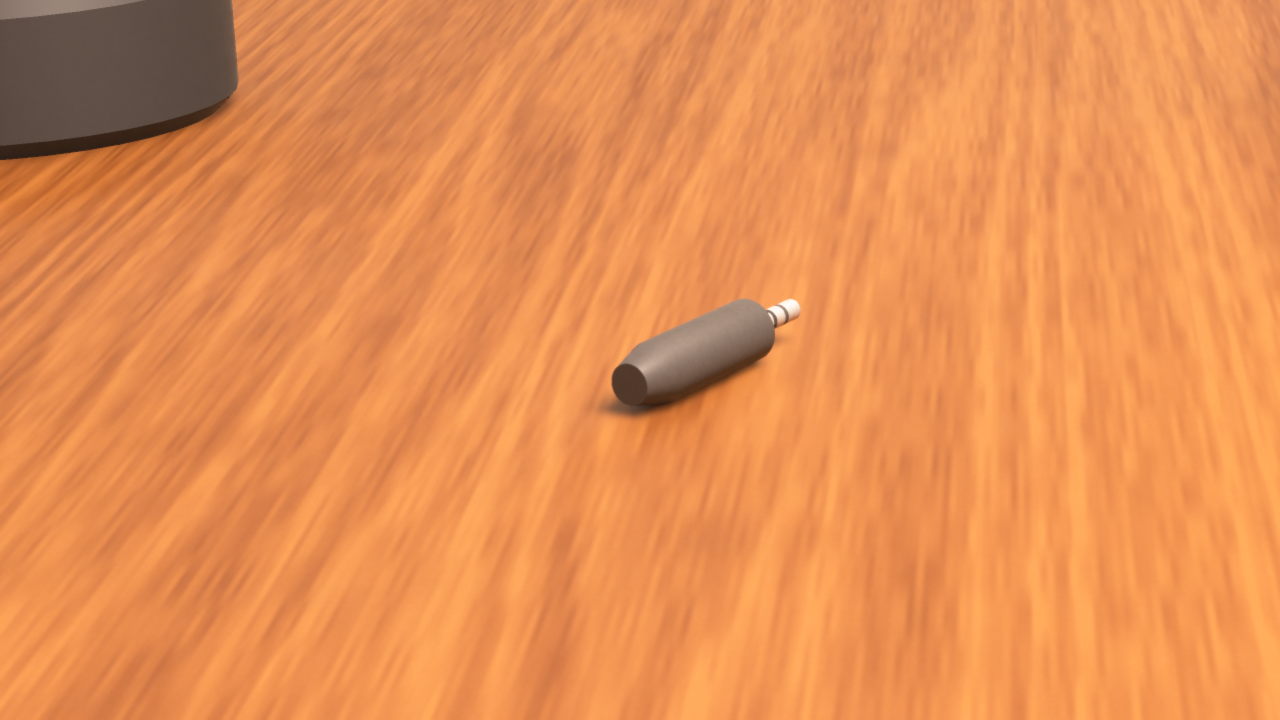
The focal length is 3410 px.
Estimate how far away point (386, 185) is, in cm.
69.0
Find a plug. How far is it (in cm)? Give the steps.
Position in the image: (699, 352)
Edge pixels: (693, 319), (719, 378)
Size in pixels = √((719 − 693)² + (378 − 319)²) = 64 px
True size ≈ 1.0 cm
Distance from the camera = focal length × true size / size in pixels = 3410 × 1.0 / 64 = 53.3 cm
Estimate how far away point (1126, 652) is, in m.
0.42
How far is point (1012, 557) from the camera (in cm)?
45.9
